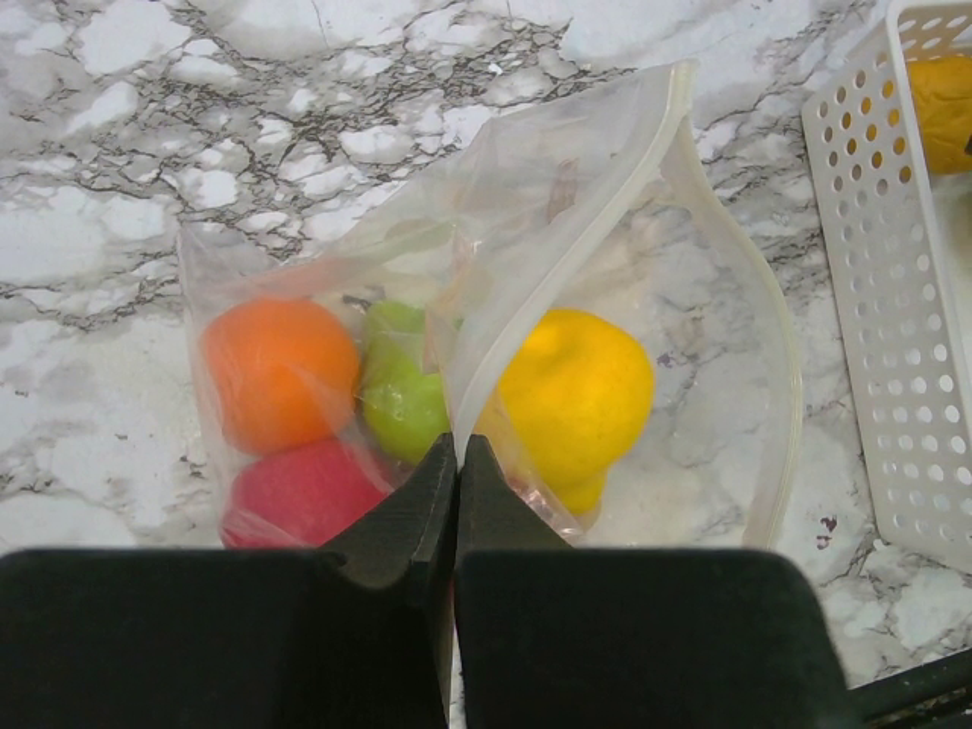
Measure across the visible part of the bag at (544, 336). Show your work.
True span ≈ 33.4 cm
Endpoints: (198, 402), (779, 292)
Span in pixels = √((779 - 198)² + (402 - 292)²) = 591 px
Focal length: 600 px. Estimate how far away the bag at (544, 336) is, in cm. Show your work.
Depth = focal length · true span / span in pixels = 600 · 33.4 / 591 = 33.9 cm
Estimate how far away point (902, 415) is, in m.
0.314
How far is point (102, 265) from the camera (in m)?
0.311
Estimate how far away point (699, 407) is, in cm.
34.2
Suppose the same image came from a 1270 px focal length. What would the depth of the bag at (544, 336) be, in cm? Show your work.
Depth = focal length · true span / span in pixels = 1270 · 33.4 / 591 = 71.8 cm
